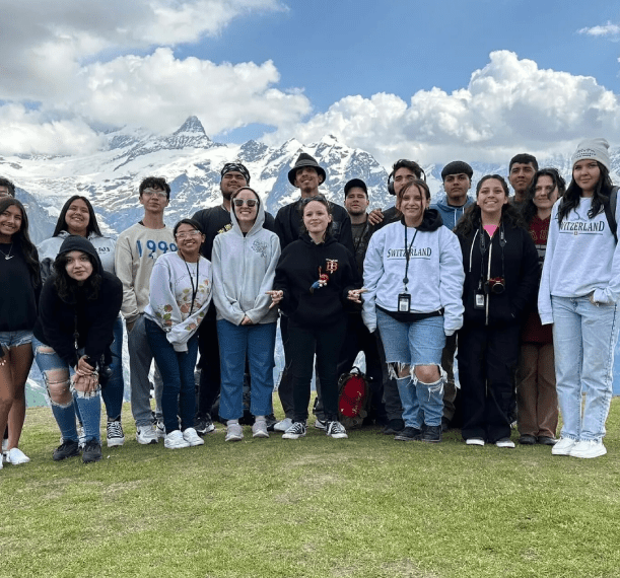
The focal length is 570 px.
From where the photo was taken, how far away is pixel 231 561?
9.92 ft

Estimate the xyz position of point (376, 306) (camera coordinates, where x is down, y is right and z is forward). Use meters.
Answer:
(0.18, 0.69, 5.85)

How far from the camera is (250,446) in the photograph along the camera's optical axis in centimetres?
555

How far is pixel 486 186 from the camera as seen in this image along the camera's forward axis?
5653 mm

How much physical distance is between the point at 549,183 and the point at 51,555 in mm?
5464

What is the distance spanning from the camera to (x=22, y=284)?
17.6ft

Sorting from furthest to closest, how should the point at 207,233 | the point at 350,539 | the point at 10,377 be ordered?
the point at 207,233
the point at 10,377
the point at 350,539

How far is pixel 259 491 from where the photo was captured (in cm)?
416

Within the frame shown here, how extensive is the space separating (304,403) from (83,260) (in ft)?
8.55

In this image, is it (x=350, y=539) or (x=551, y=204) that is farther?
(x=551, y=204)

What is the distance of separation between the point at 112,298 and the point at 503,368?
3839 mm

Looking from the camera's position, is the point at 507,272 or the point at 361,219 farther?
the point at 361,219

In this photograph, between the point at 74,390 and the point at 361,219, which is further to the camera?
the point at 361,219

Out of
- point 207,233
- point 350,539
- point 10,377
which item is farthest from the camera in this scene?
point 207,233

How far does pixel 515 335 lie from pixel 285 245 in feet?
8.95

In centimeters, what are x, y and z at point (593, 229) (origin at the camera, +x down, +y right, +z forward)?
(-54, 257, 513)

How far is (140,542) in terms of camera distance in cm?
331

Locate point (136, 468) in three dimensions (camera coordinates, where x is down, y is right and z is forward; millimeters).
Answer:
(1564, -1507, 4906)

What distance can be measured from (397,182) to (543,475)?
11.4 feet

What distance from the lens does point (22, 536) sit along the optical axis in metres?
3.51

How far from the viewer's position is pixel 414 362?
18.4 ft

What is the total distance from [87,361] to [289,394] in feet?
8.06

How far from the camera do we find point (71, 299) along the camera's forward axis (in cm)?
519
